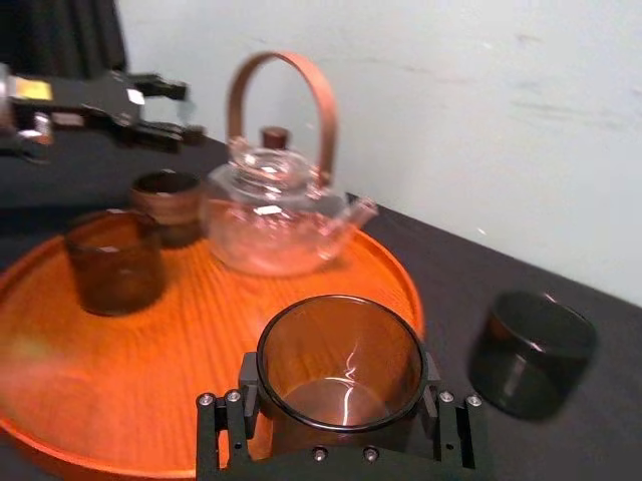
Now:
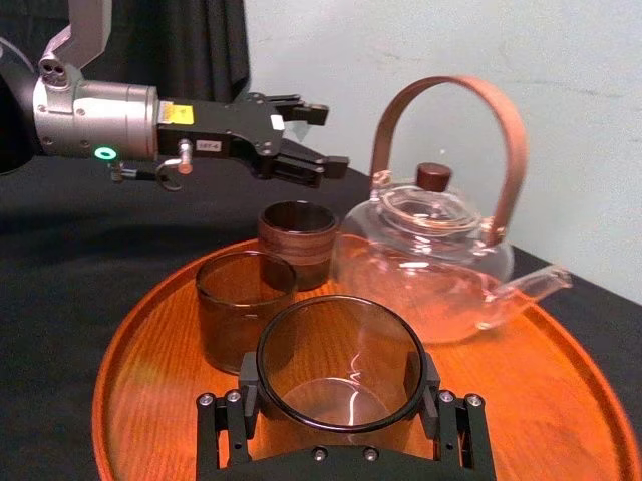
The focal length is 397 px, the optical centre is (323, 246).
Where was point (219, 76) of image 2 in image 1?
[90, 61]
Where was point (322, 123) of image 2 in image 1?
[182, 98]
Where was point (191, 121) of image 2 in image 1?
[46, 96]
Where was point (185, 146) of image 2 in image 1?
[39, 118]
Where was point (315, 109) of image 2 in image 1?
[175, 86]
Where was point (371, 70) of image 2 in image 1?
[240, 53]
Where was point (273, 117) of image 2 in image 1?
[130, 92]
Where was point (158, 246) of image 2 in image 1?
[31, 225]
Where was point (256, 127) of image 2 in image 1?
[114, 101]
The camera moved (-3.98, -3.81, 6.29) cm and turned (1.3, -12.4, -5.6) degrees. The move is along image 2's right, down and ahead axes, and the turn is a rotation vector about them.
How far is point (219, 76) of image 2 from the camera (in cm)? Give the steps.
In image 1: (90, 61)
Lens distortion: small
With the camera's turn undone = (90, 61) rotated by (-1.3, 12.4, 5.6) degrees = (212, 72)
Disparity in x = 212 − 219 = -7 px, too small to triangulate
Depth by eye ≈ 95.4 cm
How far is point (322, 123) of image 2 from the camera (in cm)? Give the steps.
In image 1: (182, 98)
Lens distortion: small
With the camera's turn undone = (182, 98) rotated by (-1.3, 12.4, 5.6) degrees = (287, 107)
Disparity in x = 287 − 322 = -35 px
Pixels from centre = 287 − 323 = -36 px
Depth = (focal length × move right − pixels from centre × move ahead) / disparity = (397 × (-3.98) − (-36) × 6.29) / (-35) = (-1580.06 − (-226.44)) / (-35) = -1353.62 / (-35) = 38.7 cm
